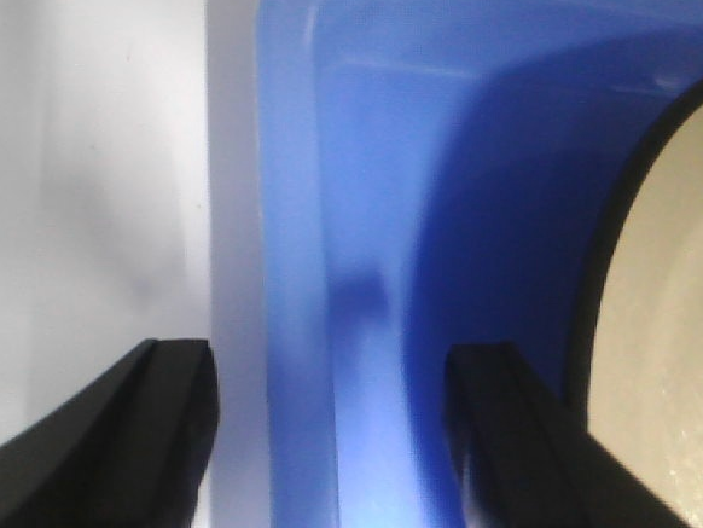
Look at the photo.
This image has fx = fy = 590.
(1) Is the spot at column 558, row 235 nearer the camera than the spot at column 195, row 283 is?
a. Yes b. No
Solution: b. No
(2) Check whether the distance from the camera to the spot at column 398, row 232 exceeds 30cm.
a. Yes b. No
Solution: b. No
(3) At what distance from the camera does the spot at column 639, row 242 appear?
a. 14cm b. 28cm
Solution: a. 14cm
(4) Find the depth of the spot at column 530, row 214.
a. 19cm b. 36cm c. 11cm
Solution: a. 19cm
